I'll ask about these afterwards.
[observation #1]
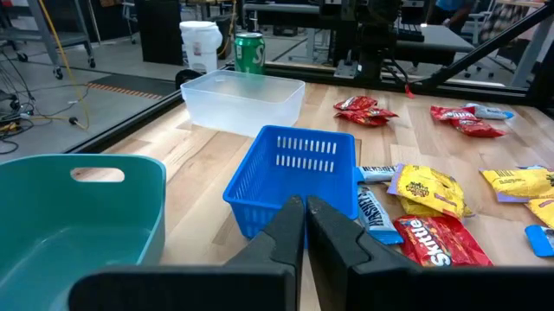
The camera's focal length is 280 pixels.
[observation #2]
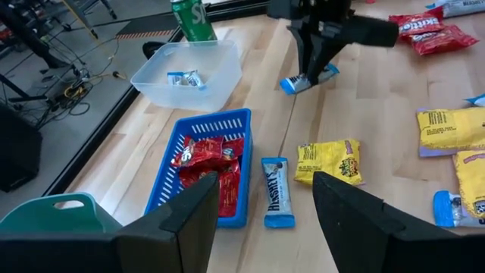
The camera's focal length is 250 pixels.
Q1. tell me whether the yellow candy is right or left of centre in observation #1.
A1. Right

